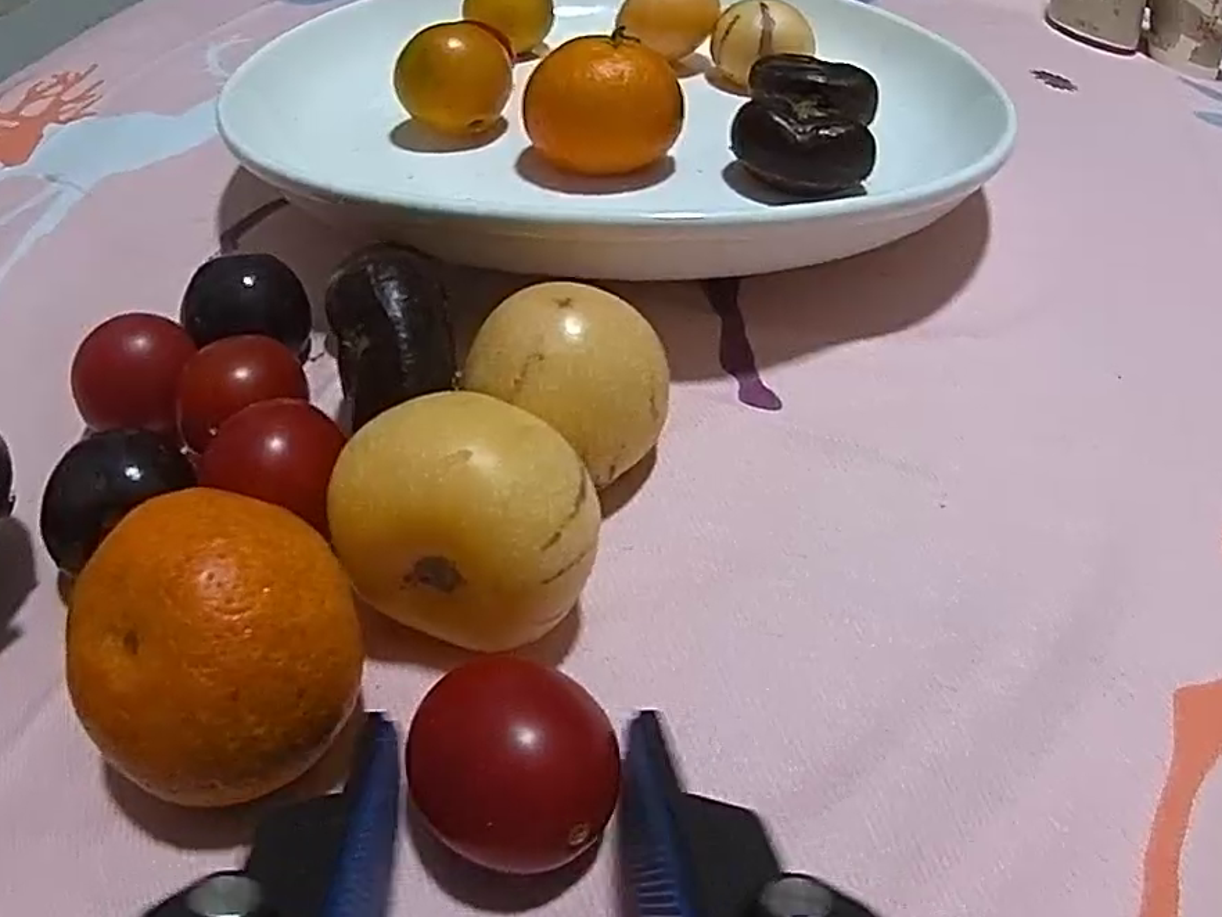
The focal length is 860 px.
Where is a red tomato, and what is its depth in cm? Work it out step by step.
Position in the image: (513, 765)
Edge pixels: (409, 728), (617, 806)
Apparent size = sqrt((617 - 409)**2 + (806 - 728)**2) = 222 px
True size ~ 2.9 cm
Depth = focal length * true size / apparent size = 860 * 2.9 / 222 = 11.2 cm
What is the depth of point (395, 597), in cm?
13.0
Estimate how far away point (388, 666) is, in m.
0.14
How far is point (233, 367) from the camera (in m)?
0.16
